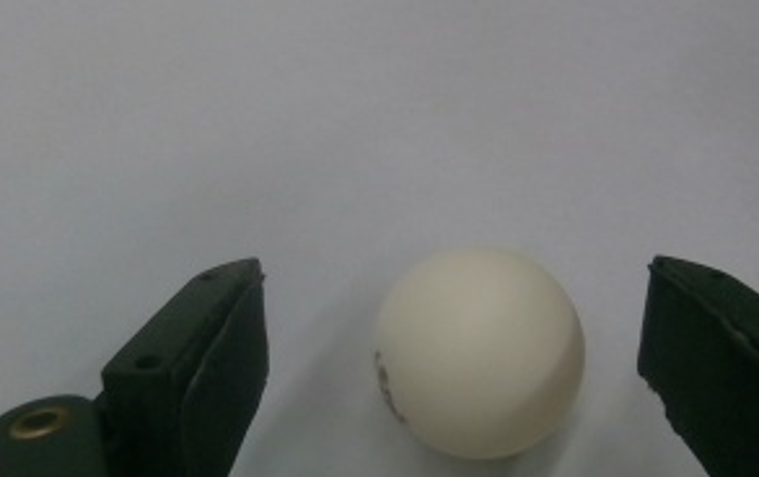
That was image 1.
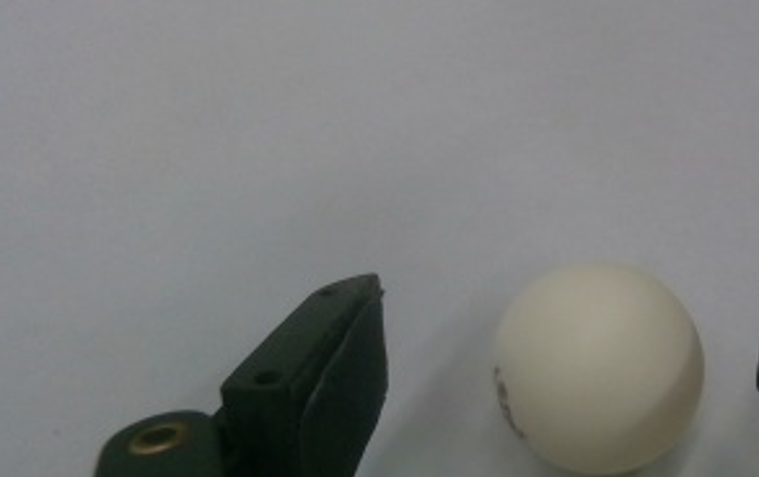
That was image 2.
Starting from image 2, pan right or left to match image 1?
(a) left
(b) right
(b)
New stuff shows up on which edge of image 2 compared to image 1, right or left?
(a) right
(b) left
(b)
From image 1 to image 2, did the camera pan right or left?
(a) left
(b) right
(a)
